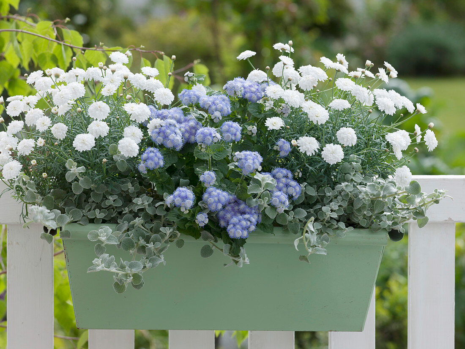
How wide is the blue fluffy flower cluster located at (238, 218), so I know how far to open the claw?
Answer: It measures about 0.069 m.
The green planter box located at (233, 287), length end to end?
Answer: 0.560 m end to end.
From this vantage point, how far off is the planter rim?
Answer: I'd estimate 1.181 m.
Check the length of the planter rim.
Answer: 0.565 m end to end.
